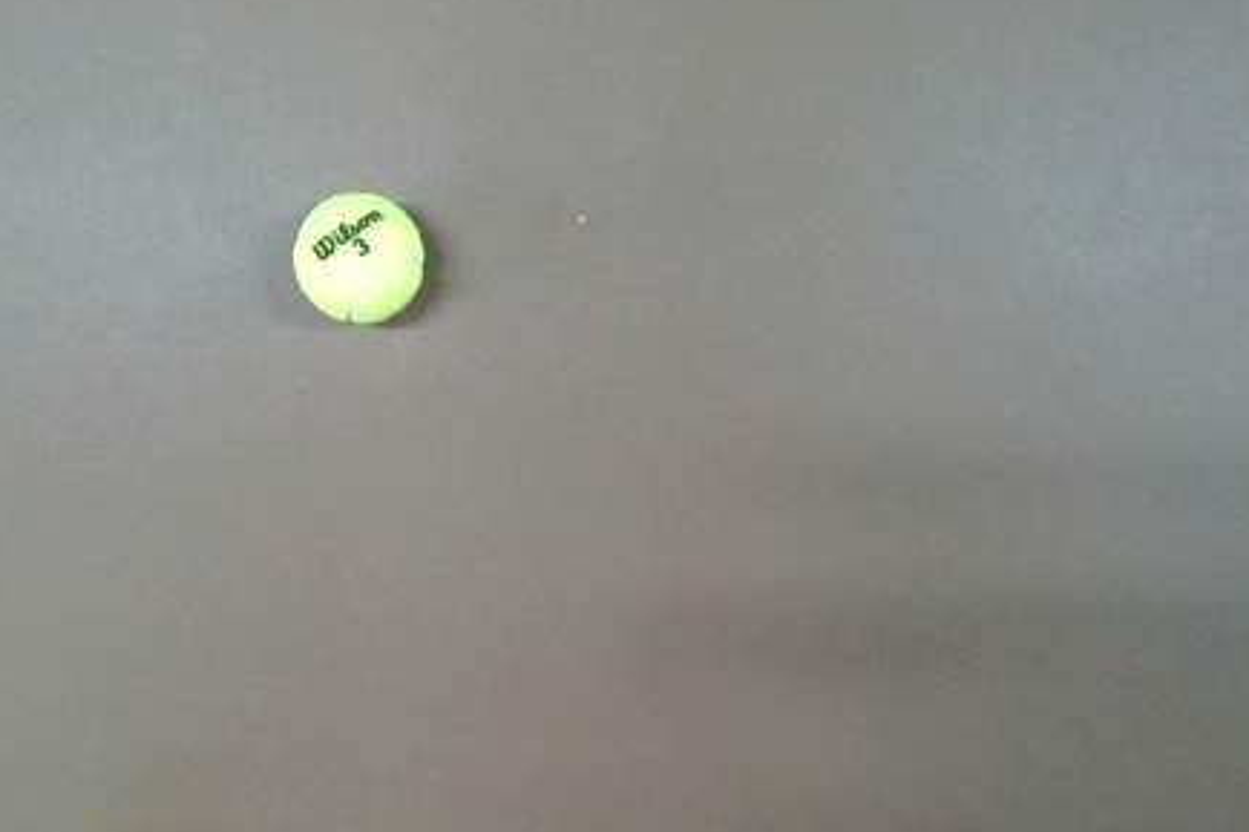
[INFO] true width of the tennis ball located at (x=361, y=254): 0.065 meters
